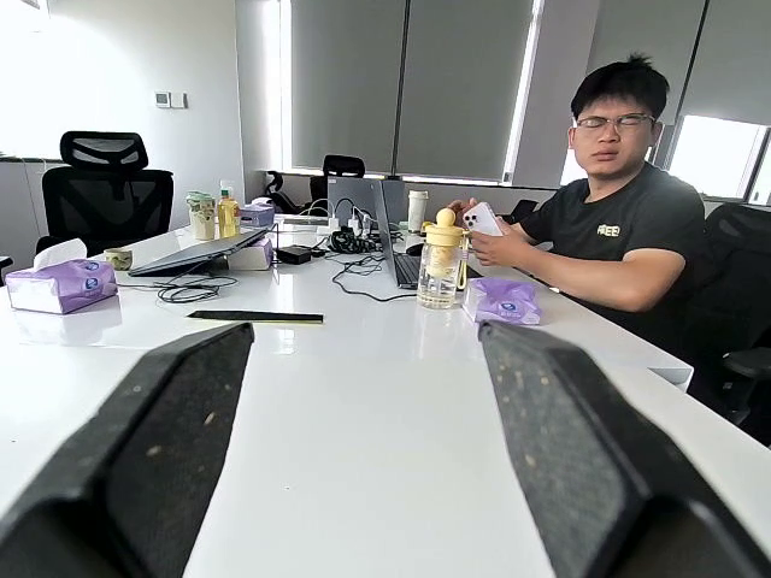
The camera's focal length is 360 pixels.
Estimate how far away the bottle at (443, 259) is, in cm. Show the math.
Actual size ≈ 18.3 cm
Edges: (438, 307), (449, 210)
Size in pixels = √((449 − 438)² + (307 − 210)²) = 98 px
Depth = focal length × actual size ÷ size in pixels = 360 × 18.3 ÷ 98 = 67.2 cm
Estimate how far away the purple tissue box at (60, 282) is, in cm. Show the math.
Actual size ≈ 8.0 cm
Edges: (57, 265), (67, 312)
Size in pixels = √((67 − 57)² + (312 − 265)²) = 48 px
Depth = focal length × actual size ÷ size in pixels = 360 × 8.0 ÷ 48 = 60.0 cm
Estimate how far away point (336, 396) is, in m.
0.412
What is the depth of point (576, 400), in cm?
6.1
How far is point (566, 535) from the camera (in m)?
0.062
